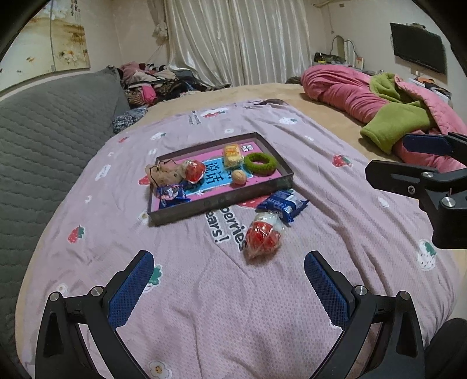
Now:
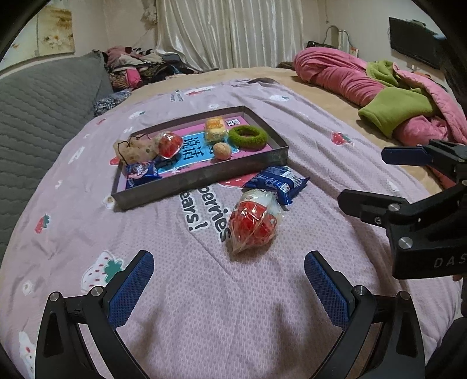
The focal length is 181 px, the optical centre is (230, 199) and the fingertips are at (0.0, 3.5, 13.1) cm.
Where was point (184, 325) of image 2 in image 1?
[212, 310]
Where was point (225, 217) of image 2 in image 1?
[243, 232]
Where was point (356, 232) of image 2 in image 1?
[344, 242]
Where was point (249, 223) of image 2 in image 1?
[260, 237]
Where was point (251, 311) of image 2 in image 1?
[261, 299]
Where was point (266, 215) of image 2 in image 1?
[272, 231]
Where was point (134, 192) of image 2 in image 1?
[167, 211]
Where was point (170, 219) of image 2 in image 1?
[198, 234]
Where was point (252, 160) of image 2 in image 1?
[263, 185]
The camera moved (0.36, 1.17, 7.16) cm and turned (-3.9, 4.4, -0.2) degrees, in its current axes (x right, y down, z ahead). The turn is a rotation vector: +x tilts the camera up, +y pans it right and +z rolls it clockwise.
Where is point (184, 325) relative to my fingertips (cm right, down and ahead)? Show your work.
Match in image 1: (212, 310)
Lens distortion: too large to triangulate
Depth ≈ 13.5 cm
Right of the camera ≈ -4.3 cm
Down from the camera ≈ 11.7 cm
From the fingertips = (right, down, depth) - fingertips = (-4.3, 11.7, 13.5) - (0.0, 3.5, 13.1) = (-4.3, 8.2, 0.4) cm
Would the fingertips close on that exact spot? no
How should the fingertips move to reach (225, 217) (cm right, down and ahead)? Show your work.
Match in image 1: (243, 232)
Lens distortion: small
Corrected for the turn = (243, 232) rotated by (3.9, -4.4, 0.2) degrees = (229, 219)
Shift in x = 229 - 225 = 4 px, too small to triangulate
Depth ≈ 22.8 cm
Right of the camera = (x - centre x) · depth / focal length = (225 - 230) · 22.8 / 181 = -0.6 cm
Down from the camera = (y - centre y) · depth / focal length = (217 - 199) · 22.8 / 181 = 2.3 cm
From the fingertips = (right, down, depth) - fingertips = (-0.6, 2.3, 22.8) - (0.0, 3.5, 13.1) = (-0.6, -1.2, 9.7) cm
Would the fingertips close on that exact spot? no
